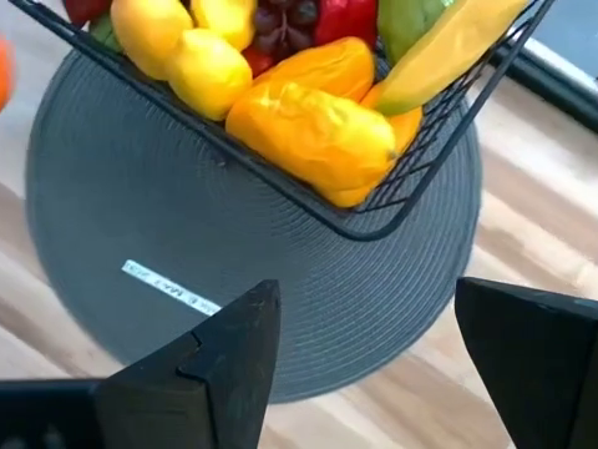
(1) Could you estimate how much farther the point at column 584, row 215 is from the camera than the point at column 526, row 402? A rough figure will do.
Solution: 26 cm
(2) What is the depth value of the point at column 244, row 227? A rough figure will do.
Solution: 34 cm
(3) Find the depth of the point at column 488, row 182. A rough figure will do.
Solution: 33 cm
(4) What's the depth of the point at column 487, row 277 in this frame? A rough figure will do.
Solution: 32 cm
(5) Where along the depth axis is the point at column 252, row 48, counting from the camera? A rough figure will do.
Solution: 30 cm
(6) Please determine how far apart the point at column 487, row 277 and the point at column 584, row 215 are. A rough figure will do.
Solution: 10 cm
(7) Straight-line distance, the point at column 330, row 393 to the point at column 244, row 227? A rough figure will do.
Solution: 15 cm
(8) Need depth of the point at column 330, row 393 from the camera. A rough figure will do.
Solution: 32 cm
